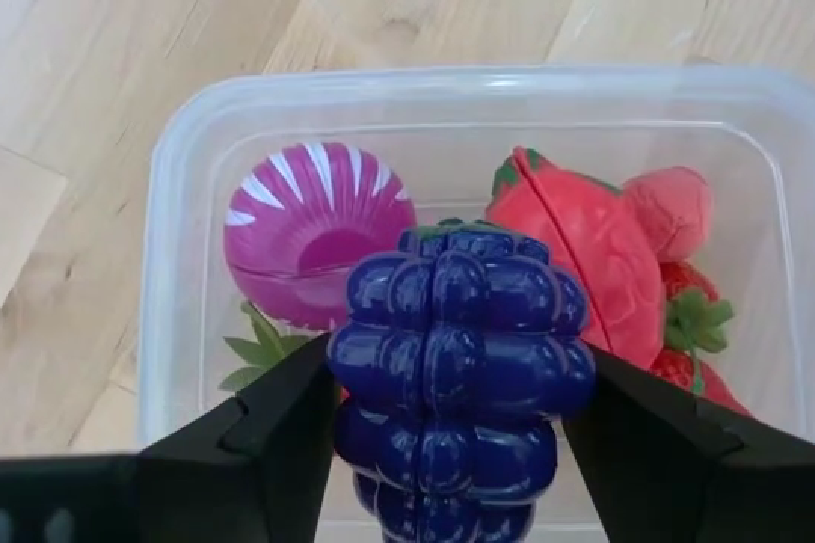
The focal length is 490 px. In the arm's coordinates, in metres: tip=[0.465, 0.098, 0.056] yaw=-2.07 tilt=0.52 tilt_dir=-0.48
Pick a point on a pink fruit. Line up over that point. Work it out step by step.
Pink fruit: pixel (669, 193)
Spot straight below the gripper: (454, 361)
Error right in the image ≈ 0.065 m
Error up in the image ≈ 0.047 m
Image right, in the arm's axes = (cos(yaw), sin(yaw)) = (cos(-2.07), sin(-2.07)) = (-0.479, -0.878)
Image up, in the arm's axes = (-sin(yaw), cos(yaw)) = (0.878, -0.479)
Move = error right · image right + error up · image up = 0.065 · (-0.479, -0.878) + 0.047 · (0.878, -0.479) = (0.010, -0.080) m
Goal = tip + move = (0.465, 0.098) + (0.010, -0.080) = (0.475, 0.018) m
Distance to move = √(0.010² + (-0.080)²) = 0.081 m
Lined up before the move (within 0.02 m)? 0.081 ≥ 0.02, so no
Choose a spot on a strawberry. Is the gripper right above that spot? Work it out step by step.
Strawberry: pixel (672, 367)
Spot straight below the gripper: (454, 361)
Error right in the image ≈ 0.063 m
Error up in the image ≈ -0.002 m
Image right, in the arm's axes = (cos(yaw), sin(yaw)) = (cos(-2.07), sin(-2.07)) = (-0.479, -0.878)
Image up, in the arm's axes = (-sin(yaw), cos(yaw)) = (0.878, -0.479)
Move = error right · image right + error up · image up = 0.063 · (-0.479, -0.878) + (-0.002) · (0.878, -0.479) = (-0.032, -0.054) m
Goal = tip + move = (0.465, 0.098) + (-0.032, -0.054) = (0.433, 0.044) m
Distance to move = √((-0.032)² + (-0.054)²) = 0.063 m
Lined up (within 0.02 m)? 0.063 ≥ 0.02, so no
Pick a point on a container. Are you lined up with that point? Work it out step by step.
Container: pixel (619, 121)
Spot straight below the gripper: (454, 361)
Error right in the image ≈ 0.050 m
Error up in the image ≈ 0.067 m
Image right, in the arm's axes = (cos(yaw), sin(yaw)) = (cos(-2.07), sin(-2.07)) = (-0.479, -0.878)
Image up, in the arm's axes = (-sin(yaw), cos(yaw)) = (0.878, -0.479)
Move = error right · image right + error up · image up = 0.050 · (-0.479, -0.878) + 0.067 · (0.878, -0.479) = (0.035, -0.076) m
Goal = tip + move = (0.465, 0.098) + (0.035, -0.076) = (0.500, 0.022) m
Distance to move = √(0.035² + (-0.076)²) = 0.084 m
Lined up (within 0.02 m)? 0.084 ≥ 0.02, so no
